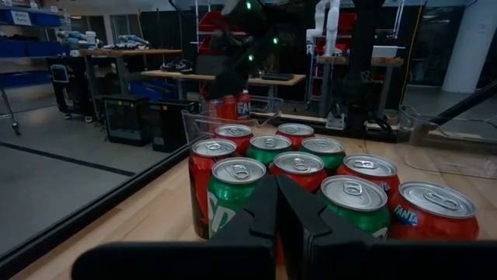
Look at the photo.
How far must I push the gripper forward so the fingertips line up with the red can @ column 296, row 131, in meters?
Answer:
~0.26 m.
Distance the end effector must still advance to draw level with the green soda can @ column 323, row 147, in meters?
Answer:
~0.20 m.
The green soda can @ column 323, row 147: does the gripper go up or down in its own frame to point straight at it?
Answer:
Down.
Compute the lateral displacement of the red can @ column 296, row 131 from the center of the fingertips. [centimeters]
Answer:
Right: 6 cm.
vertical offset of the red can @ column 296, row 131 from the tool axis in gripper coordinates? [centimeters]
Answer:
Down: 6 cm.
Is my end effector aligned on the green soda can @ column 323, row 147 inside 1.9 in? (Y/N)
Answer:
N.
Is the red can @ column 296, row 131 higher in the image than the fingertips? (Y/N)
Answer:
Y.
